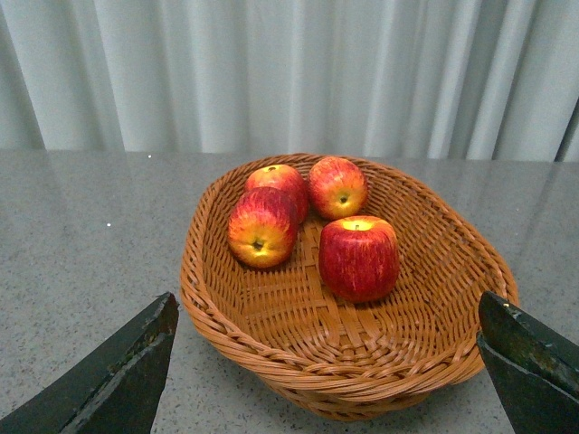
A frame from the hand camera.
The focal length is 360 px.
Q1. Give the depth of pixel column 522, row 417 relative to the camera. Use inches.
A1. Roughly 3.2 inches from the viewpoint.

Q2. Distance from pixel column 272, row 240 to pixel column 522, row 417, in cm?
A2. Somewhere around 24.6 centimetres.

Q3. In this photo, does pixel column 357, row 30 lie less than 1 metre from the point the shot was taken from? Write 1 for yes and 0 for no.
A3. 1

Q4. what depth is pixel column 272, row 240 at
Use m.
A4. Around 0.316 metres.

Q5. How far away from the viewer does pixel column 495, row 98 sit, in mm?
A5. Depth: 617 millimetres.

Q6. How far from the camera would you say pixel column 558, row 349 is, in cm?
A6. Close to 7.4 centimetres.

